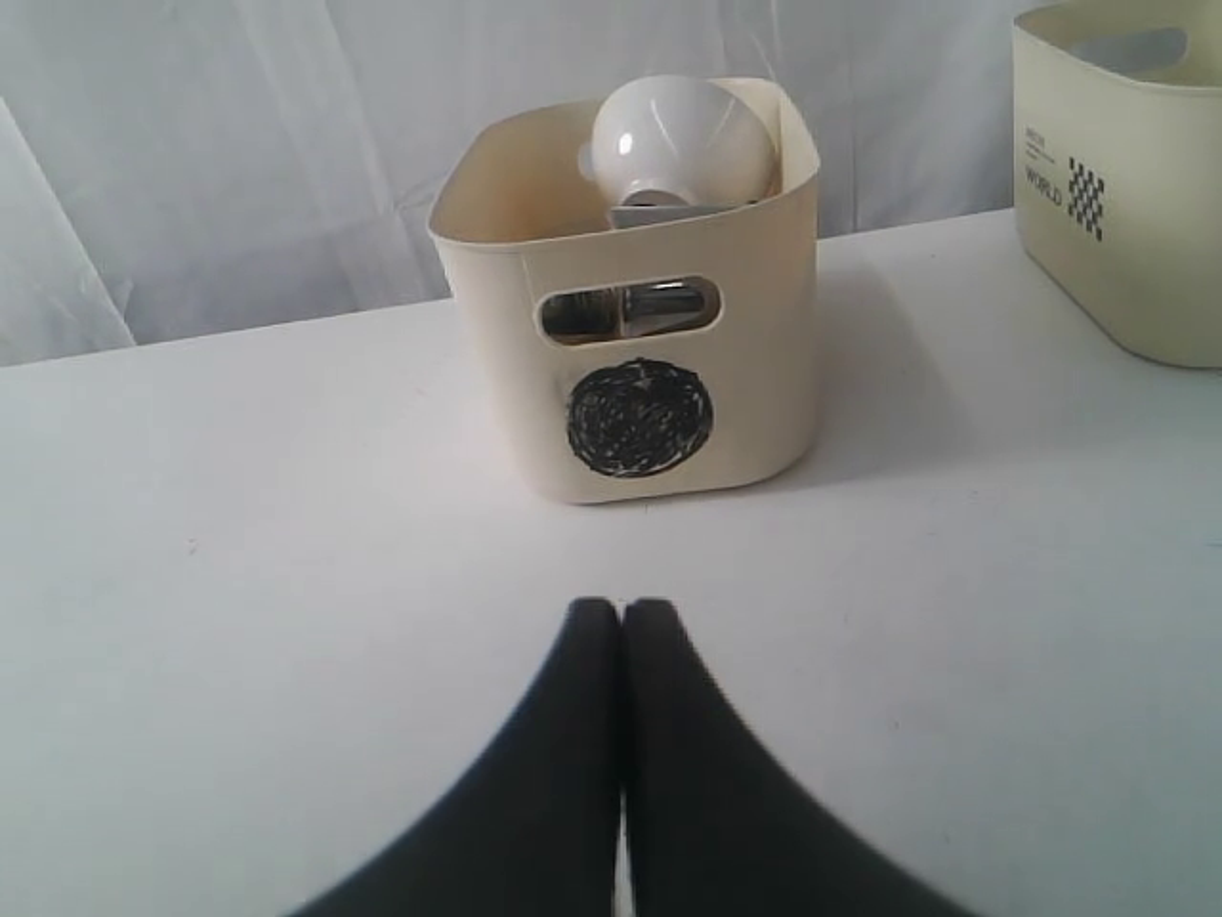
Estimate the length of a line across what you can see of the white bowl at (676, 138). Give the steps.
Real span ≈ 10.3 cm
Edge pixels: (592, 141), (772, 141)
Span in pixels = 772 − 592 = 180 px
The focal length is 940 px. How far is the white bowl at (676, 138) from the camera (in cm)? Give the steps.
Distance = focal length × real span / span in pixels = 940 × 10.3 / 180 = 53.8 cm
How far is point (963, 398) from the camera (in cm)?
49.3
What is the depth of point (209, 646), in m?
0.418
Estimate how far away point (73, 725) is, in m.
0.389
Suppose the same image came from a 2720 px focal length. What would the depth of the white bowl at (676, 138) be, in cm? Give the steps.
Distance = focal length × real span / span in pixels = 2720 × 10.3 / 180 = 155.6 cm
